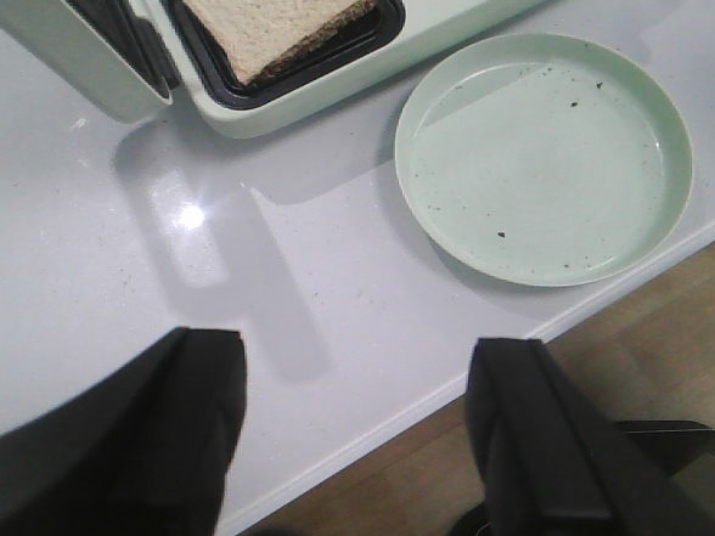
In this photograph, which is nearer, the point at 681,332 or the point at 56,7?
the point at 56,7

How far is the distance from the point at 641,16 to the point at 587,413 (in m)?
0.434

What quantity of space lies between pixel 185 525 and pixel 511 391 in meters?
0.051

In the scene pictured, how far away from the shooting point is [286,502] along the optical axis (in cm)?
34.5

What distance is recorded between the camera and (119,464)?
79 mm

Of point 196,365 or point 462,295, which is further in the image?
point 462,295

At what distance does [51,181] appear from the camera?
42.4 centimetres

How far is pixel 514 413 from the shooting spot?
91mm

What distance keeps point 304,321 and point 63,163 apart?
21.4 centimetres

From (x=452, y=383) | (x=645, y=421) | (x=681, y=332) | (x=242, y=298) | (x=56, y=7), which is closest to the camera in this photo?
(x=56, y=7)

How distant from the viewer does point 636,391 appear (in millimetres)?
1073

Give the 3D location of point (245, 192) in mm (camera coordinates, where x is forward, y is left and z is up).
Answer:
(410, 78, 52)

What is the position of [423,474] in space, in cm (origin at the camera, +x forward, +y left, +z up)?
(111.4, -12.1, -37.6)

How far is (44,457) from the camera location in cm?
7.2

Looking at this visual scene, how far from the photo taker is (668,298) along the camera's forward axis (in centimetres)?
112.4

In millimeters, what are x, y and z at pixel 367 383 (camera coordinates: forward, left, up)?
(361, -6, -69)

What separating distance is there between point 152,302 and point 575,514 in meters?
0.352

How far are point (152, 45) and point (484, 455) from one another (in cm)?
32.9

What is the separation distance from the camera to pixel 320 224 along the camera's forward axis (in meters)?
0.398

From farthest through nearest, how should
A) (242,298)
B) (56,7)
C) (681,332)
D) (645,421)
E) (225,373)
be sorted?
(681,332), (645,421), (242,298), (56,7), (225,373)

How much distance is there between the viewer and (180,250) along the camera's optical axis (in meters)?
0.399

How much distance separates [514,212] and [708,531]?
1.074 ft

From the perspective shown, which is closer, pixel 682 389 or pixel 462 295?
pixel 462 295
